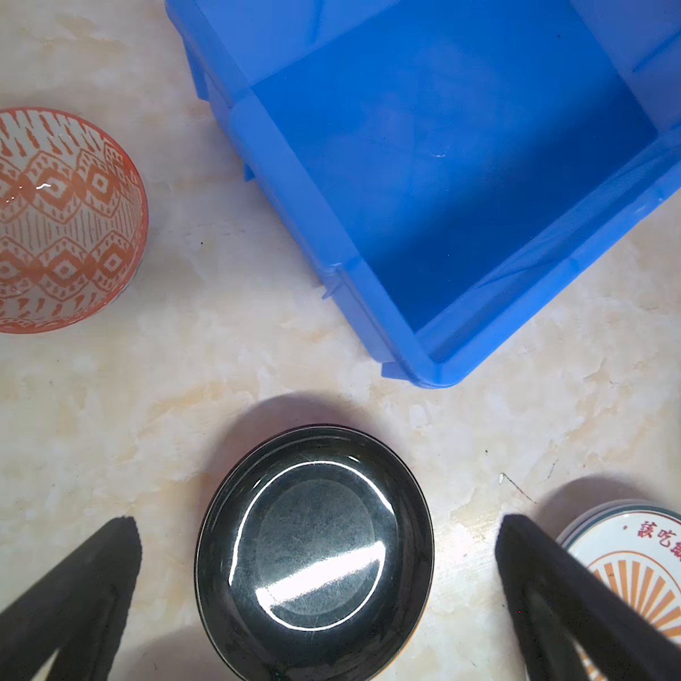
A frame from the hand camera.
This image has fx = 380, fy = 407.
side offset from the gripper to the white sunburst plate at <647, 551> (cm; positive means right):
+25.7
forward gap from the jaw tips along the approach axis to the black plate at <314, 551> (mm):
100
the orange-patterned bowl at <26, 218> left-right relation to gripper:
left
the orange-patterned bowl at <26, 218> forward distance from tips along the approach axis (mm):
184
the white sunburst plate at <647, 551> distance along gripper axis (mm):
122
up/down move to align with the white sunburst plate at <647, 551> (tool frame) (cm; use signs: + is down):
+18.5
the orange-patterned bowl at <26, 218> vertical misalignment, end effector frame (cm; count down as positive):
-3.7
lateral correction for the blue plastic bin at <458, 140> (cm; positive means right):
+12.4
